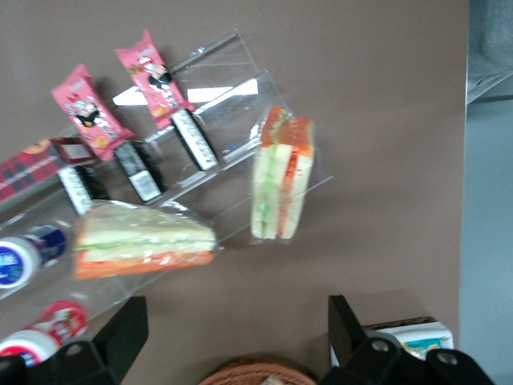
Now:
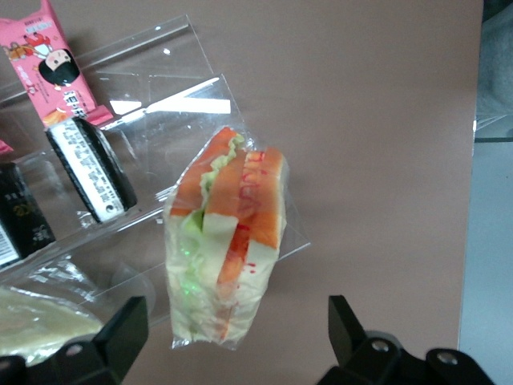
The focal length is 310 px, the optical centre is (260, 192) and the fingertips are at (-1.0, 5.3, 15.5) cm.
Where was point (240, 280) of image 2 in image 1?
[294, 180]
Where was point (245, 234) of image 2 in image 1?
[297, 154]
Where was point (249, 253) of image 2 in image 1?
[298, 163]
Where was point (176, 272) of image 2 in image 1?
[260, 181]
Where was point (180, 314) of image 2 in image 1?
[258, 214]
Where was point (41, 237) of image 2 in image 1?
[164, 184]
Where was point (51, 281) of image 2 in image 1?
[175, 209]
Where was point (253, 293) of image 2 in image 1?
[300, 190]
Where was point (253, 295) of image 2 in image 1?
[300, 192]
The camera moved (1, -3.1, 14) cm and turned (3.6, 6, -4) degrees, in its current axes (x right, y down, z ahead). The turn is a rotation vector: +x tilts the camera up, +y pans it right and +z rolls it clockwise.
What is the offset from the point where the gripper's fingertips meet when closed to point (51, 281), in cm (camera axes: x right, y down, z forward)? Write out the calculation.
Same point in image 1: (175, 209)
Lens distortion: small
Corrected for the turn = (175, 209) rotated by (-3.6, -6, 4) degrees = (137, 222)
Parallax in x = 137 - 51 = 86 px
Pixels from centre = 137 - 260 = -123 px
Depth = (focal length * move right - pixels from centre * move ahead) / parallax = (310 * 1 - (-123) * 14) / 86 = (310 - (-1722)) / 86 = 2032 / 86 = 23.6 cm
Right of the camera ≈ -16.1 cm
Down from the camera ≈ 6.8 cm
Offset = (right, down, depth) - fingertips = (-16.1, 6.8, 23.6) - (-1.0, 5.3, 15.5) = (-15.1, 1.5, 8.1) cm
Would closing now pinch that exact spot? no
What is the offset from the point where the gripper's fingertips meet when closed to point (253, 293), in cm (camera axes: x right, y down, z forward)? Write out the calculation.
Same point in image 1: (300, 190)
Lens distortion: small
Corrected for the turn = (300, 190) rotated by (-3.6, -6, 4) degrees = (267, 211)
Parallax in y = 211 - 293 = -82 px
Pixels from centre = 211 - 192 = 19 px
Depth = (focal length * move down - pixels from centre * move ahead) / parallax = (310 * (-3.1) - 19 * 14) / (-82) = (-961 - 266) / (-82) = -1227 / (-82) = 15.0 cm
Right of the camera = (x - centre x) * depth / focal length = (253 - 260) * 15.0 / 310 = -0.3 cm
Down from the camera = (y - centre y) * depth / focal length = (293 - 192) * 15.0 / 310 = 4.9 cm
Offset = (right, down, depth) - fingertips = (-0.3, 4.9, 15.0) - (-1.0, 5.3, 15.5) = (0.7, -0.4, -0.5) cm
Would closing now pinch that exact spot? yes
